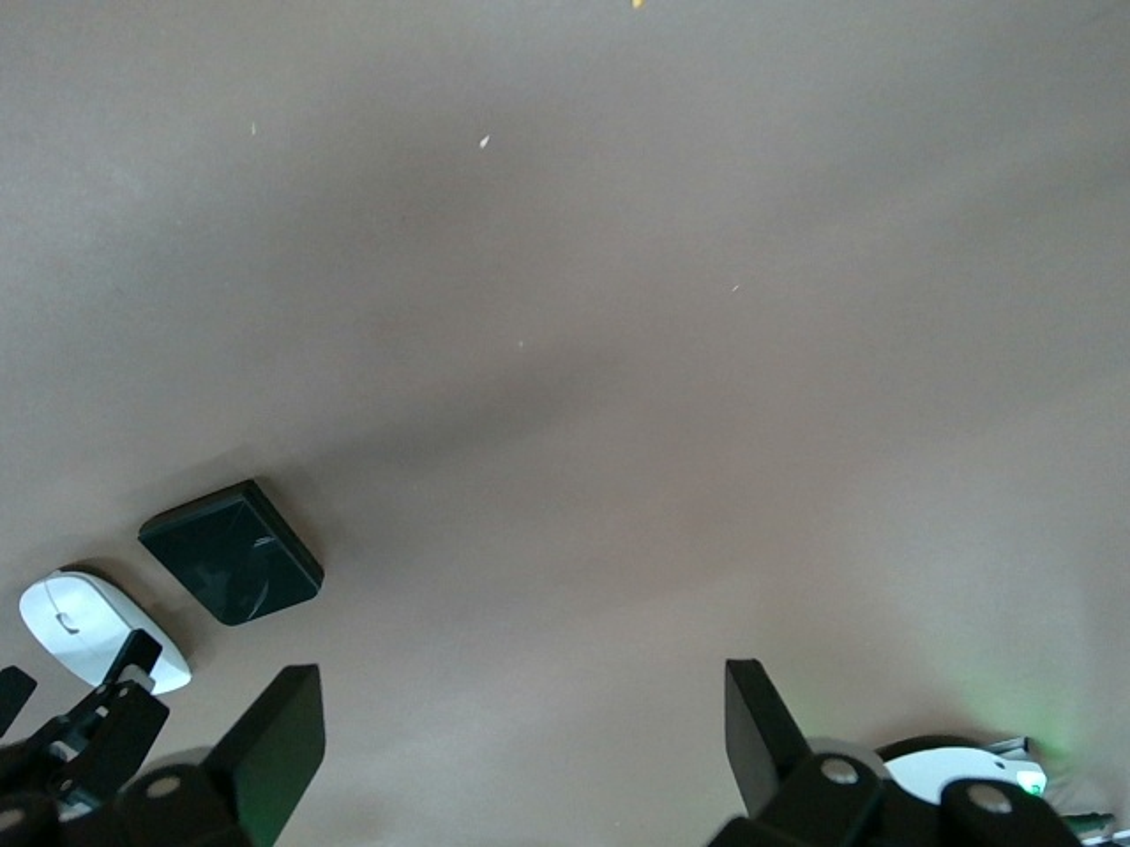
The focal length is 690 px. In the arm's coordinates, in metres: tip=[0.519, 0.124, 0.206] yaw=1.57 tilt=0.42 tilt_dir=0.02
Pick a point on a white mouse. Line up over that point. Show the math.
White mouse: at (76, 613)
Going straight down, the gripper lands at: (536, 329)
Offset right in the picture ≈ -0.285 m
Offset up in the picture ≈ -0.170 m
Picture right, in the arm's axes = (cos(yaw), sin(yaw)) = (cos(1.57), sin(1.57)) = (0.001, 1.000)
Picture up, in the arm's axes = (-sin(yaw), cos(yaw)) = (-1.000, 0.001)
Move = offset right × picture right + offset up × picture up = -0.285 × (0.001, 1.000) + (-0.170) × (-1.000, 0.001) = (0.170, -0.285) m
New position = tip + move = (0.519, 0.124) + (0.170, -0.285) = (0.689, -0.161) m
Distance to move = √(0.170² + (-0.285)²) = 0.332 m
Lined up before the move (within 0.02 m)? 0.332 ≥ 0.02, so no
